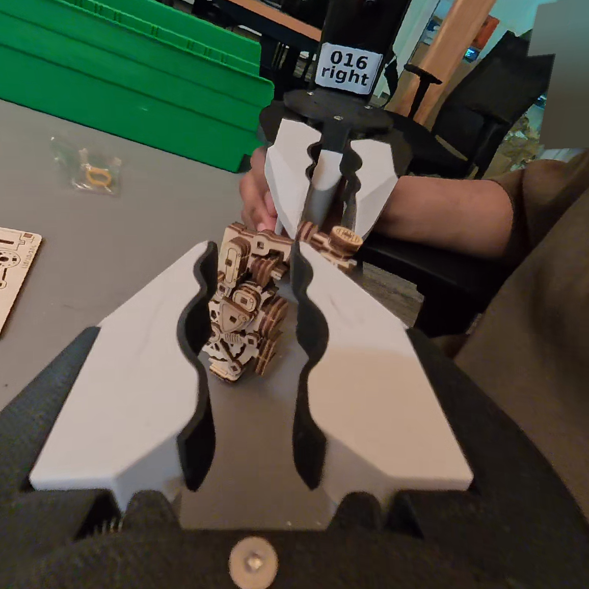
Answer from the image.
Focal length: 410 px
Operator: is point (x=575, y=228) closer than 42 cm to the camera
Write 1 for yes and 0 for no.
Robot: 1
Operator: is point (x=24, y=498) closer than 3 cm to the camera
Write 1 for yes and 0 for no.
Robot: 0
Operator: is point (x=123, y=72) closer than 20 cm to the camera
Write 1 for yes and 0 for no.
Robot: 0
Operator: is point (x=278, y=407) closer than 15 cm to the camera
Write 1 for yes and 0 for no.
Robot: 0
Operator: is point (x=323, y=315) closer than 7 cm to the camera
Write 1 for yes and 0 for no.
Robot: 0
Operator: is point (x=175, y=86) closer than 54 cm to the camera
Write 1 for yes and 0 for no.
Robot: 1
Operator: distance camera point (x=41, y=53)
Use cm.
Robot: 33.8 cm
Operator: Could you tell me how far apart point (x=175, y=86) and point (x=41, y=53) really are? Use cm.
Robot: 11.7 cm
